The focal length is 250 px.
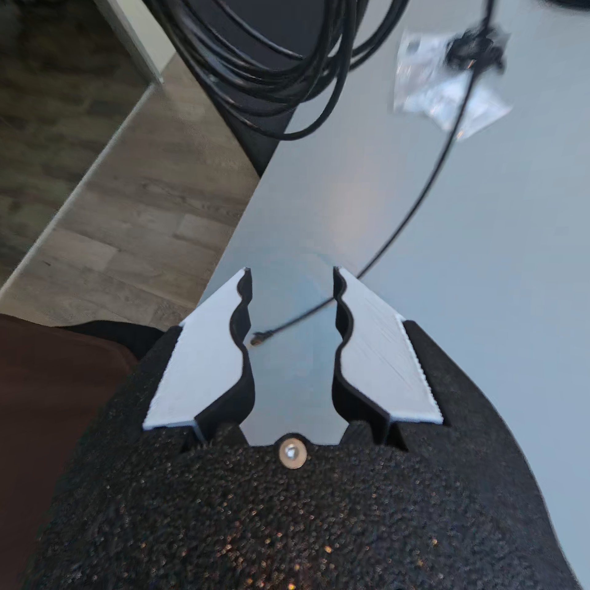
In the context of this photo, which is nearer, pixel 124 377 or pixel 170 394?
pixel 170 394

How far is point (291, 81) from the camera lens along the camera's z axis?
0.574 ft

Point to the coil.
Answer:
(271, 64)

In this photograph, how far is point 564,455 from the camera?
0.258m

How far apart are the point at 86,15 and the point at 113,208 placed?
8.367 ft

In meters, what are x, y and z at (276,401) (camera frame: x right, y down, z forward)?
(-0.024, 0.138, 0.320)

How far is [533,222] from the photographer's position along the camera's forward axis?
1.108 ft

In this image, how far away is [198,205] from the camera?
1.434 m

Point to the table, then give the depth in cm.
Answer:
[447, 319], 31.8 cm

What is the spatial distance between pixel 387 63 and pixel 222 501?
67.8 cm

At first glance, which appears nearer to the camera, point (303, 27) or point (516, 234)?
point (516, 234)

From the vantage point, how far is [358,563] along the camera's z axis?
1.51 inches

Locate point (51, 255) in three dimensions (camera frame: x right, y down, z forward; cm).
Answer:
(-148.9, -24.3, 151.2)

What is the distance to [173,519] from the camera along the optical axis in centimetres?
4.3

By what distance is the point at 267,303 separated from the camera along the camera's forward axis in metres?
0.365

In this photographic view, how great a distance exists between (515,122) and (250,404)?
56.8cm

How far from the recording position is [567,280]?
30.9 cm

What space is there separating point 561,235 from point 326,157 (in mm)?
353

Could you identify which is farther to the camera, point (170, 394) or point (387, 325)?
point (387, 325)
